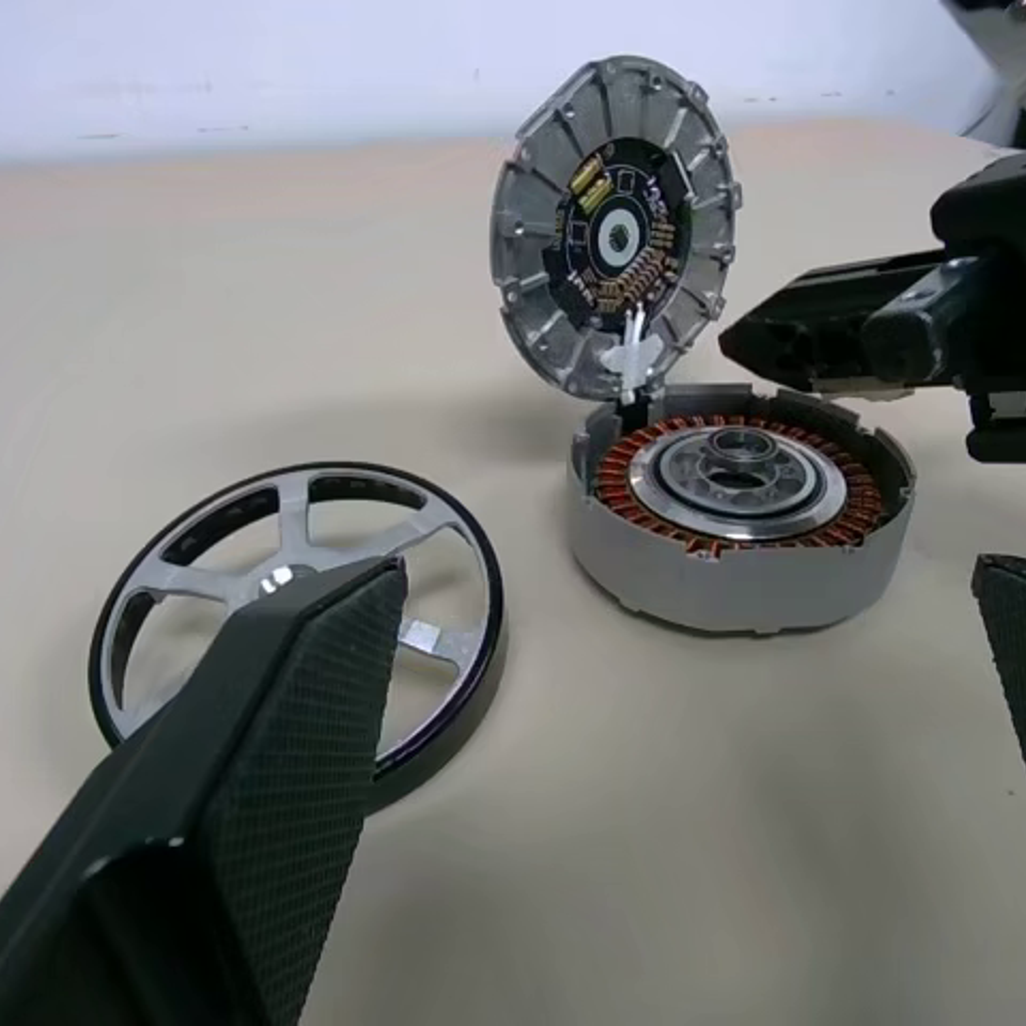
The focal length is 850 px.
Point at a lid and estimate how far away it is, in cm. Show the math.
Position in the image: (616, 204)
Edges: (591, 399), (636, 58)
Size in the image = √((636 - 591)² + (399 - 58)²) = 344 px
True size ≈ 9.0 cm
Distance = focal length × true size / size in the image = 850 × 9.0 / 344 = 22.2 cm
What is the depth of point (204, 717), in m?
0.065
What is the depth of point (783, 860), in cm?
16.1
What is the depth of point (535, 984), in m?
0.140
